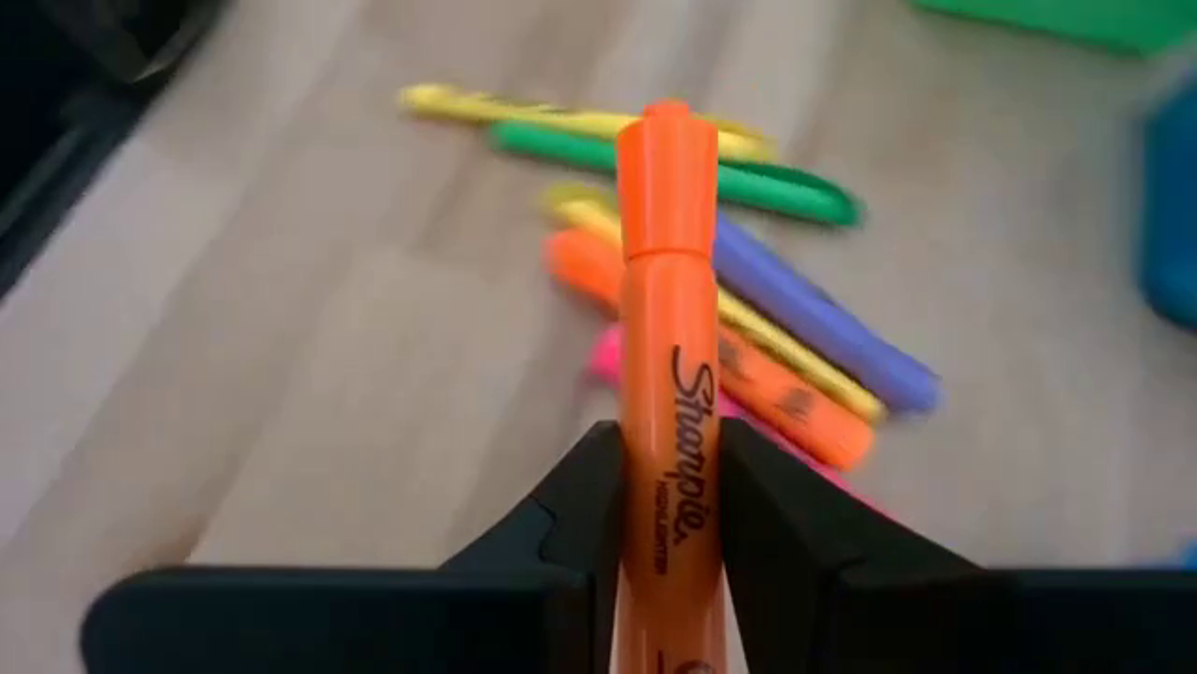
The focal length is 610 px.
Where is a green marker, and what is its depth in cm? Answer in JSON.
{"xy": [775, 188], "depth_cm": 21.9}
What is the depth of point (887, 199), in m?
0.234
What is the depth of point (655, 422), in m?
0.090
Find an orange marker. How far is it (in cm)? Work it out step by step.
Location: (666, 146)
Opposite edges: (624, 388), (717, 387)
Apparent size = √((717 - 624)² + (388 - 387)²) = 93 px
Actual size ≈ 1.4 cm
Distance from the camera = focal length × actual size / apparent size = 610 × 1.4 / 93 = 9.2 cm
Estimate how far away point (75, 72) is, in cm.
21.1
